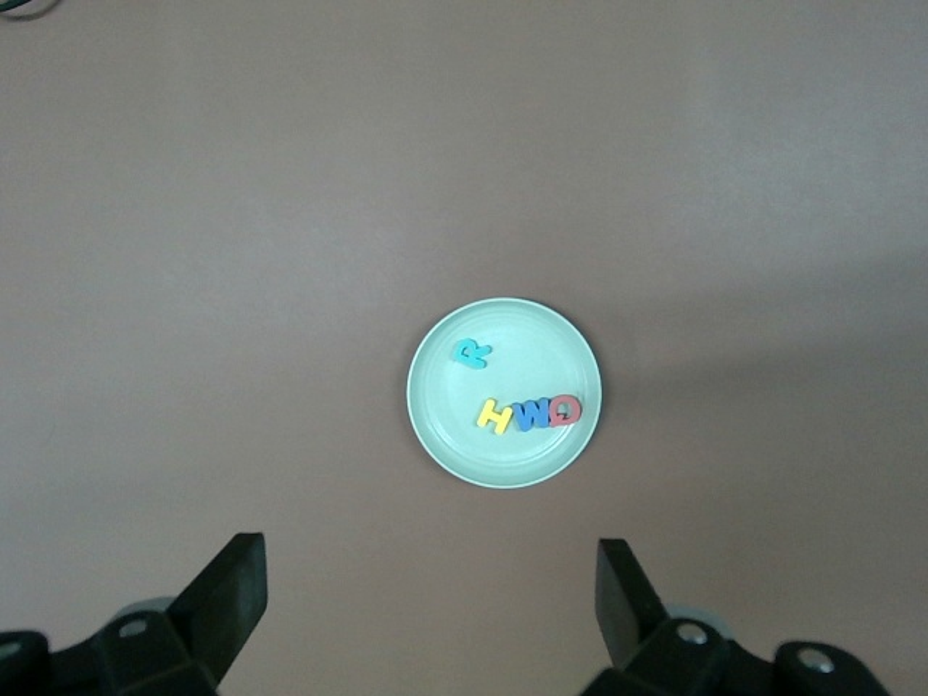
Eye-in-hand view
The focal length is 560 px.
In this picture, the green plate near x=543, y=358 is left of the gripper or right? Answer: Right, judging by the image.
The green plate: how far in front of the fingers, along the direction the hand points? (Unit: cm) Answer: Something like 43.3 cm.
From the hand camera, give the green plate's vertical offset from the gripper centerline. (Unit: cm) Answer: Move 1.9 cm up.
